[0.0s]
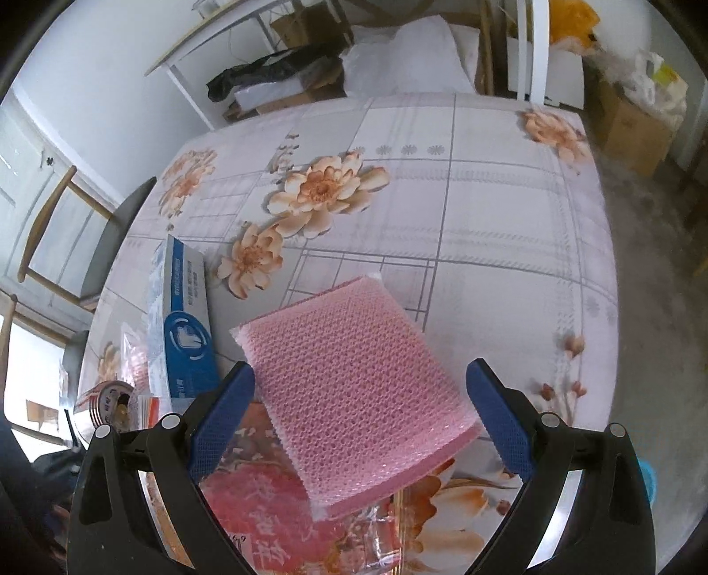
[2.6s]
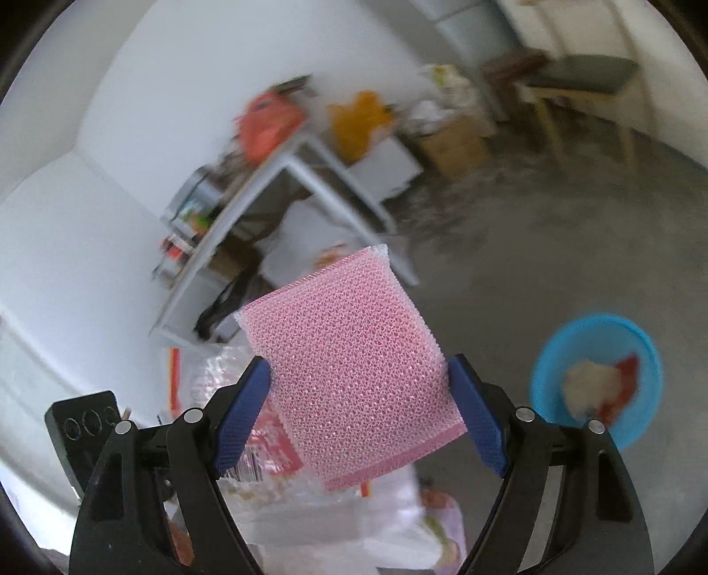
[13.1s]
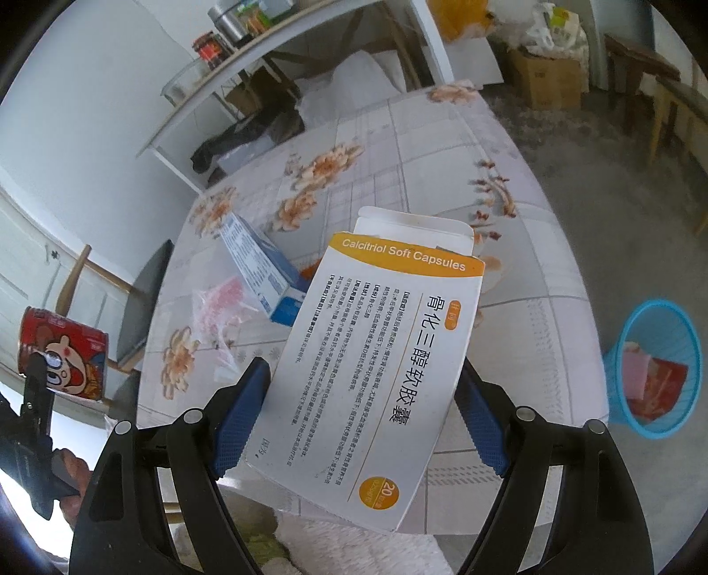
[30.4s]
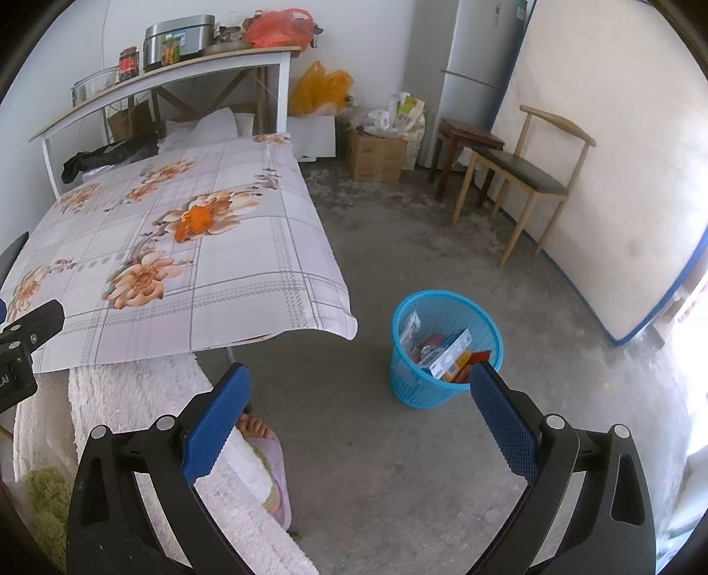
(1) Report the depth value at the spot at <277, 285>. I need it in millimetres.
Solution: 162 mm
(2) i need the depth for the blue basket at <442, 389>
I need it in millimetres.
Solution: 470 mm
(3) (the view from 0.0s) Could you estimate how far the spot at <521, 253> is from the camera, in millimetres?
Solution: 153 mm
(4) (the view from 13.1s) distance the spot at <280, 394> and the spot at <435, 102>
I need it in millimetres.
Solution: 463 mm
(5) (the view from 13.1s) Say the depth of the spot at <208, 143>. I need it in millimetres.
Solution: 967 mm
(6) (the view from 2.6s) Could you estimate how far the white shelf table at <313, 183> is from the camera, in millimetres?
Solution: 781 mm
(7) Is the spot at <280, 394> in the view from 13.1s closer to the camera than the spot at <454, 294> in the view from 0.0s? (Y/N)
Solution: Y
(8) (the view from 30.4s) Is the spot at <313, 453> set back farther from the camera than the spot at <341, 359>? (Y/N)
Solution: N
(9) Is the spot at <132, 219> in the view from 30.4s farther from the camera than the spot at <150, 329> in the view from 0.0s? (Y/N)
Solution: Y
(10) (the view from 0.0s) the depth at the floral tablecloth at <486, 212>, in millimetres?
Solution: 172 mm
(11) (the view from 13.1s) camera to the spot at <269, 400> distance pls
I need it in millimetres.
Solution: 110 mm
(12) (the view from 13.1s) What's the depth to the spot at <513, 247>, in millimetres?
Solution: 208 mm
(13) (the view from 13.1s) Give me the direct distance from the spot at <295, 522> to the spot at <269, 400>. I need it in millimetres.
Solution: 172 mm
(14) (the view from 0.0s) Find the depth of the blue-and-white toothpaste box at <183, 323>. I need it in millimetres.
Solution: 160 mm
